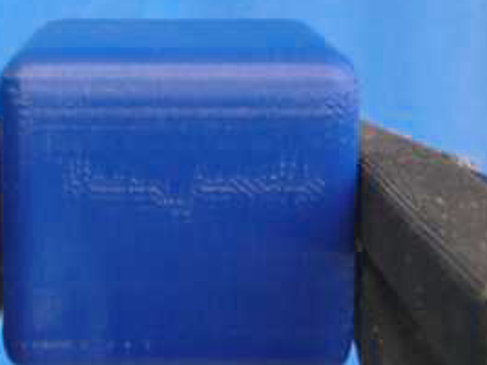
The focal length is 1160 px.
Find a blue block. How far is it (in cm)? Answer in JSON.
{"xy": [181, 152], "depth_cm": 13.0}
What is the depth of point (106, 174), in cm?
13.0
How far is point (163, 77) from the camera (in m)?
0.13
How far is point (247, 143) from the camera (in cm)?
13.0
